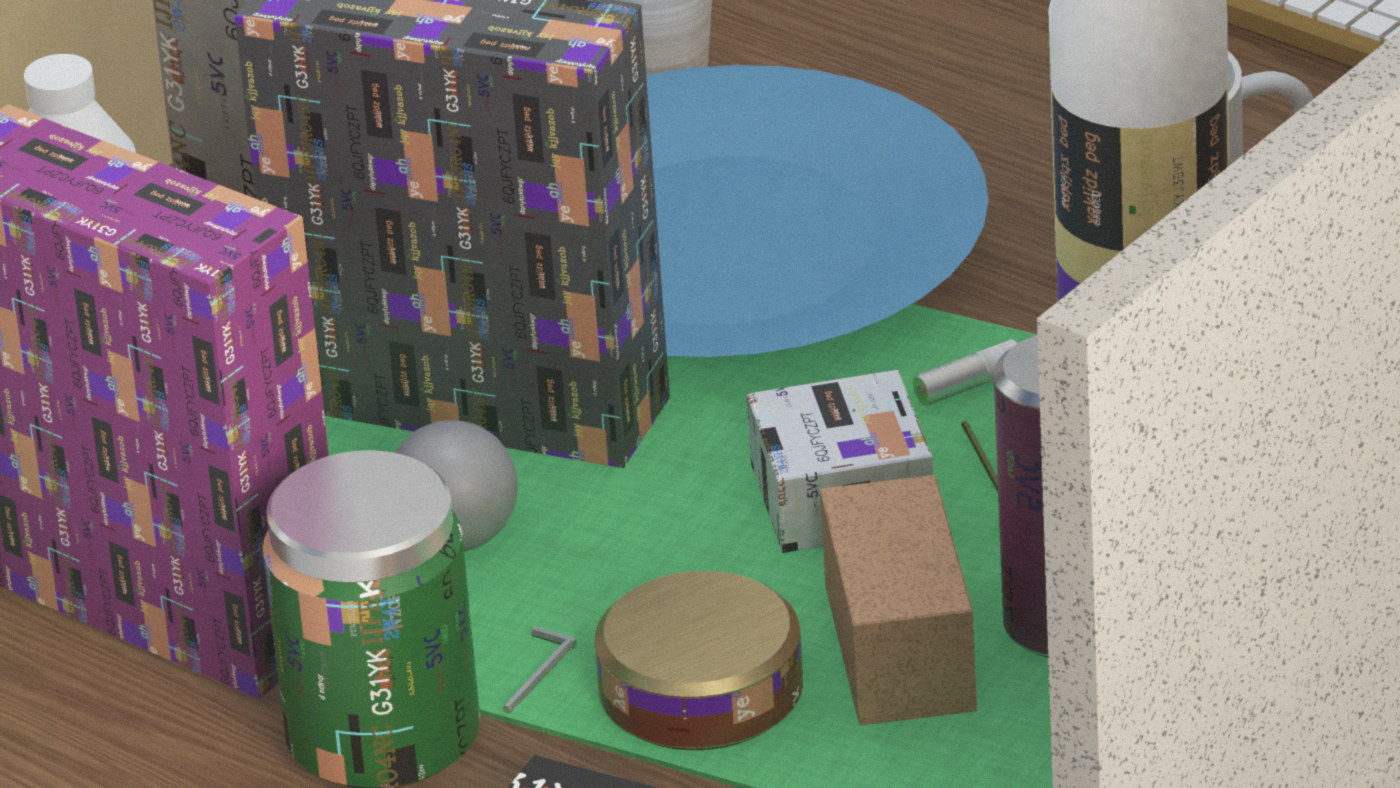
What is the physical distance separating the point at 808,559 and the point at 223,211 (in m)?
0.31

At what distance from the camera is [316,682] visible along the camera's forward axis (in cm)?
260.0

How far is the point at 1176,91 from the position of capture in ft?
8.94

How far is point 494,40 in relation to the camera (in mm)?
2715

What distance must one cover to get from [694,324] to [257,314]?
1.114 feet

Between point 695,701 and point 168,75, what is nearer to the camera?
point 695,701

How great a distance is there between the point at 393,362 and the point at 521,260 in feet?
0.31

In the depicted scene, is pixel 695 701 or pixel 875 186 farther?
pixel 875 186

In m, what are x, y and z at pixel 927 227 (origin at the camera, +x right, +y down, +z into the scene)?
(0.104, -0.076, 2.928)

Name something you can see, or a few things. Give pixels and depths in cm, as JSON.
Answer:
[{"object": "battery", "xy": [959, 374], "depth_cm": 283.1}, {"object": "can", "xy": [699, 660], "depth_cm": 263.2}]

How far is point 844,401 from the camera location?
109.12 inches

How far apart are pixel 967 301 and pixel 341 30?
1.128 ft

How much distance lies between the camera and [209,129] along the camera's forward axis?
297.9 cm

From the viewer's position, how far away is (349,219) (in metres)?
2.78

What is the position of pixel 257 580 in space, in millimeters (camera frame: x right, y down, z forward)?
(-183, 77, 2657)

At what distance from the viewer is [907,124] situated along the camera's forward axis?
2990mm

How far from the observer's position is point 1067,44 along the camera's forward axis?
8.945ft

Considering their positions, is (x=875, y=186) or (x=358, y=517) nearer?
(x=358, y=517)
